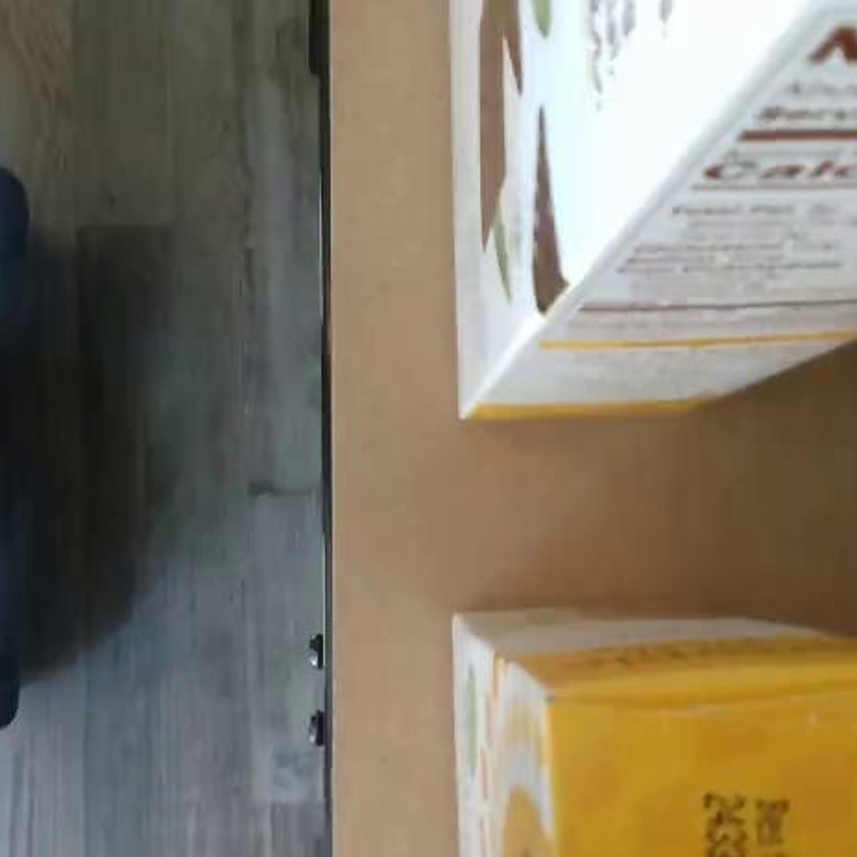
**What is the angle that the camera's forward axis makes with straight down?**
About 7 deg.

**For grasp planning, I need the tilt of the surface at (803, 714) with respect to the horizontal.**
About 8 deg.

